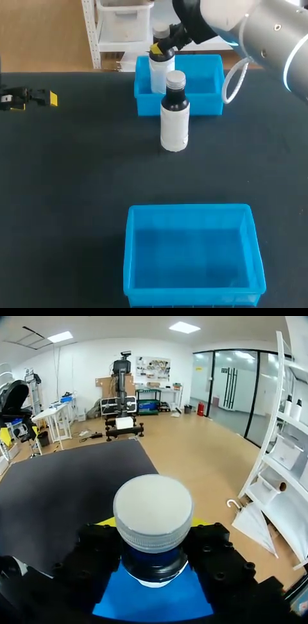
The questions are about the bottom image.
Say whether the spot at pixel (51, 423) sits closer to the lens than the cap near (153, 509) does.
no
How far away from the viewer does the spot at pixel (156, 405) sit (centimeters)? A rough figure will do.
374
depth of the spot at pixel (262, 395)
Measure in centimeters. A rough figure will do.
190
Find the real distance, not the image one, between the spot at pixel (195, 468) and the cap near (153, 509). Measure in centimeters. A rough figure will do.
176
distance from camera to the spot at pixel (112, 407) (centimeters)? A rough figure will do.
307
please estimate depth for the spot at pixel (195, 468)
Measure in centimeters. A rough figure will do.
174
How far is the spot at pixel (245, 370) from where the picture was taken (centimeters)? A rough figure will do.
202
